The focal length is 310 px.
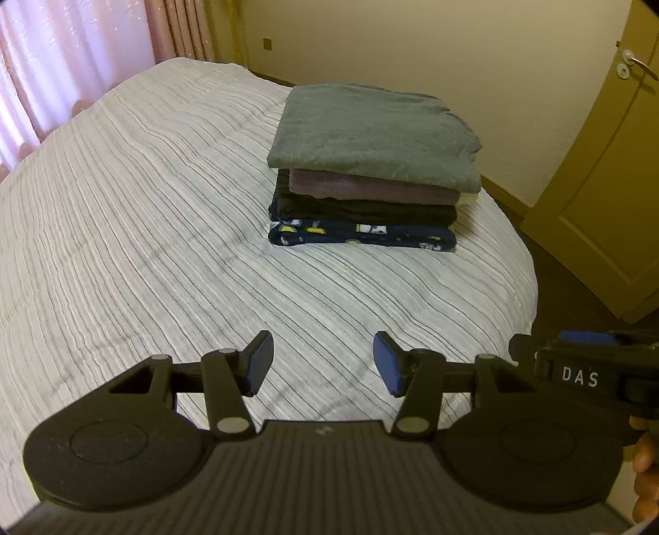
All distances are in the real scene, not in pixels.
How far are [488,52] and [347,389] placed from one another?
1.303m

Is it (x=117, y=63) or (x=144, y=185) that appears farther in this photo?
(x=117, y=63)

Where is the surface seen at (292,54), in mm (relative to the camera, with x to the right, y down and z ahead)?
(-212, -1240, 1501)

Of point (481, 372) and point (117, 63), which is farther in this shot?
point (117, 63)

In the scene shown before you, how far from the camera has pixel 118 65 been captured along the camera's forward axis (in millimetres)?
1025

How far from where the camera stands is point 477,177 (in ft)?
1.304

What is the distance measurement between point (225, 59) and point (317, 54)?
0.607 m

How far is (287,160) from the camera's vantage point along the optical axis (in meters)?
0.381

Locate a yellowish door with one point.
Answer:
(609, 185)

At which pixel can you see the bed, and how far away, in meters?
[136,214], 0.541 meters

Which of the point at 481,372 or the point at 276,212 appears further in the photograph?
the point at 276,212

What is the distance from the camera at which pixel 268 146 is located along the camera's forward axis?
64.0cm

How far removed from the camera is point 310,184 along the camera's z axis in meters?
0.427

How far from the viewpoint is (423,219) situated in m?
0.478

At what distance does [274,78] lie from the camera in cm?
171.2

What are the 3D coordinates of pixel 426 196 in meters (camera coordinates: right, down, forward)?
(0.145, -0.102, 0.434)

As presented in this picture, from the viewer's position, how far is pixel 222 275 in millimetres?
481

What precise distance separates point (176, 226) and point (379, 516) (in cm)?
58.0

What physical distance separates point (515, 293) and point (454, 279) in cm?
13.7
